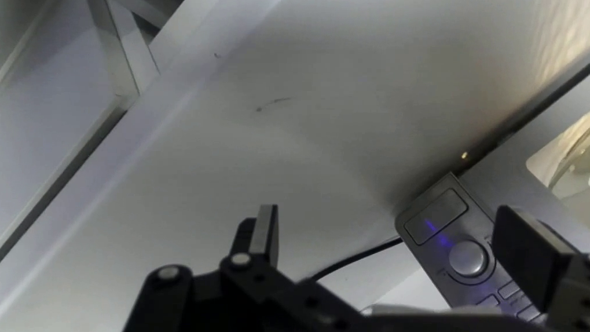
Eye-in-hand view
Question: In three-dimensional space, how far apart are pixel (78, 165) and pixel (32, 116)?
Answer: 8.5 cm

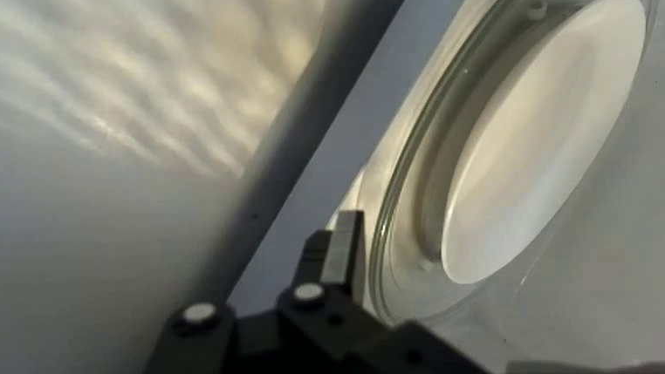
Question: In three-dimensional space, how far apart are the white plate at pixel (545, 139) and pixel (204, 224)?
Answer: 20.8 cm

